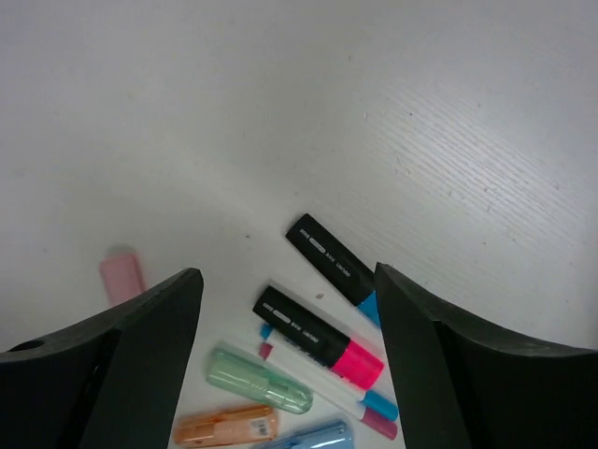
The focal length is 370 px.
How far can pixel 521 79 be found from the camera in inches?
9.95

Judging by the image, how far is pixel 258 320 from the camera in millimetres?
283

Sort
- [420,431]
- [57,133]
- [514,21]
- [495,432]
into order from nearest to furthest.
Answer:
[495,432]
[420,431]
[514,21]
[57,133]

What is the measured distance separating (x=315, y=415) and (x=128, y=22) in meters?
0.325

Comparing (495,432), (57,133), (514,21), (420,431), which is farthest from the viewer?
(57,133)

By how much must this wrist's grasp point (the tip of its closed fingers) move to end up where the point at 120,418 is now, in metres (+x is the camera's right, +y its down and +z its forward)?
(-0.036, 0.024, -0.066)

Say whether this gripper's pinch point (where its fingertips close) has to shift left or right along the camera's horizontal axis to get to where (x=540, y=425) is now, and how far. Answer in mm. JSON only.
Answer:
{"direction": "right", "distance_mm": 40}

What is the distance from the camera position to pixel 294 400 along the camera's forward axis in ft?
0.917

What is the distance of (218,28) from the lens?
0.261 m

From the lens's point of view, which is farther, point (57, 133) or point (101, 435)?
point (57, 133)

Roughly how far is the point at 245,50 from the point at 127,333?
231mm

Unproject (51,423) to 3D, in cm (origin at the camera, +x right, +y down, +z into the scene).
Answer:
(-4.3, 3.4, 6.2)

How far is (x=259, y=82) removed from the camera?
26.3 cm

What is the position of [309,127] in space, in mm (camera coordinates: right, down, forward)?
(6, -71, 265)

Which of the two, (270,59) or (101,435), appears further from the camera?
(270,59)

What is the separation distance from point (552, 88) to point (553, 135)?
3.2cm

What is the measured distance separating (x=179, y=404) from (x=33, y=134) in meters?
0.239

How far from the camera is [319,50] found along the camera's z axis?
0.259m

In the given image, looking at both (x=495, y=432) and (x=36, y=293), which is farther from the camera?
(x=36, y=293)

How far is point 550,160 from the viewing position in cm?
25.7

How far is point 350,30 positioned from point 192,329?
0.225 meters

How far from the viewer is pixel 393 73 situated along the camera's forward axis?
0.844 ft

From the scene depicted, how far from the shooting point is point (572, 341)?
0.270m

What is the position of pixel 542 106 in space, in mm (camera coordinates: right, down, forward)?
(168, -84, 254)

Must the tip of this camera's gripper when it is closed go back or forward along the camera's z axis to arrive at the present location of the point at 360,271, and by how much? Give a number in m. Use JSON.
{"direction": "forward", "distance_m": 0.111}

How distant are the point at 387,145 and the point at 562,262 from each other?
153 mm

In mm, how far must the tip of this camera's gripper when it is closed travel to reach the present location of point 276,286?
133
